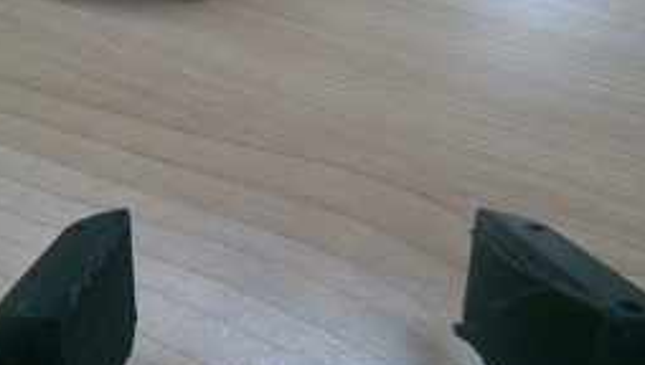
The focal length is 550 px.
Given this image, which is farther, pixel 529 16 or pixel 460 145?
pixel 529 16

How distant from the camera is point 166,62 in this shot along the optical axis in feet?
0.550

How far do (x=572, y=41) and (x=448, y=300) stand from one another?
9.8 centimetres

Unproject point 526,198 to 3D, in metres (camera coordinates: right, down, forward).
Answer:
(0.050, 0.004, 0.145)

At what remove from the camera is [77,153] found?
0.477 ft

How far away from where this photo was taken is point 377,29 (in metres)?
0.180

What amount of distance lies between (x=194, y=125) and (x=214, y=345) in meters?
0.064

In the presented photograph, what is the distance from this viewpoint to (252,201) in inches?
5.49

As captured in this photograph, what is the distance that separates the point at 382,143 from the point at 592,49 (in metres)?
0.074

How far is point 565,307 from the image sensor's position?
74mm

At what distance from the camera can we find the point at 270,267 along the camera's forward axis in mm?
129

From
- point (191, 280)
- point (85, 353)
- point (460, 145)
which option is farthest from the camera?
point (460, 145)

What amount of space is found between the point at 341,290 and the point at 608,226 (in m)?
0.067

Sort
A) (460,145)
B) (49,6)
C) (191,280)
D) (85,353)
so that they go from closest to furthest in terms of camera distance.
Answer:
(85,353) < (191,280) < (460,145) < (49,6)

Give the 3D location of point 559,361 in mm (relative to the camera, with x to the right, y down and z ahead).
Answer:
(31, 24, 75)

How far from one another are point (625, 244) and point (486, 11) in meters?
0.087

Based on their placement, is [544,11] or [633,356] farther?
[544,11]

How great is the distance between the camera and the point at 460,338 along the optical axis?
122mm

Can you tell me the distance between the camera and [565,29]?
182mm

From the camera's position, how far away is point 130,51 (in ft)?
0.557

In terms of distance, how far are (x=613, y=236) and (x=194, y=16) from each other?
0.136 metres

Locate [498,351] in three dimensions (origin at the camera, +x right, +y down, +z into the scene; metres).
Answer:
(0.027, 0.026, 0.088)

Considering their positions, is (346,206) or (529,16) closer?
(346,206)
